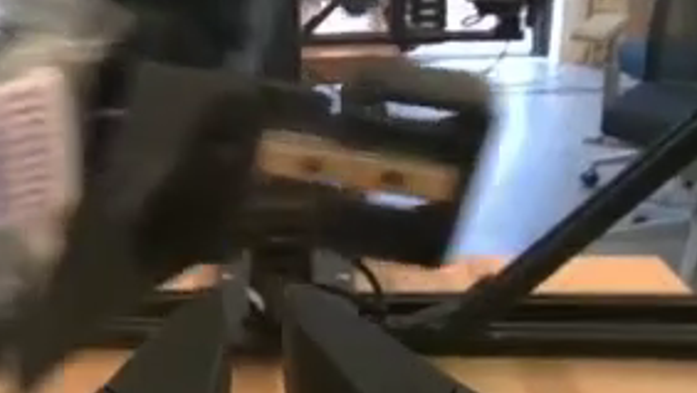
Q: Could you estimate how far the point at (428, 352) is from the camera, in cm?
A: 66.8 cm
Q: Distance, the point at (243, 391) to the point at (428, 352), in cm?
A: 15.5 cm
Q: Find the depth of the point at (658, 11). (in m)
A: 2.563 m
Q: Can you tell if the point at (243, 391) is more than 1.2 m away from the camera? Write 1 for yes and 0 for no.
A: 0
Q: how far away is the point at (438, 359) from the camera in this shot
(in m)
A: 0.664 m
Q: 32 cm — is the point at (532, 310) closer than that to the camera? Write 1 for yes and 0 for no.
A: 0
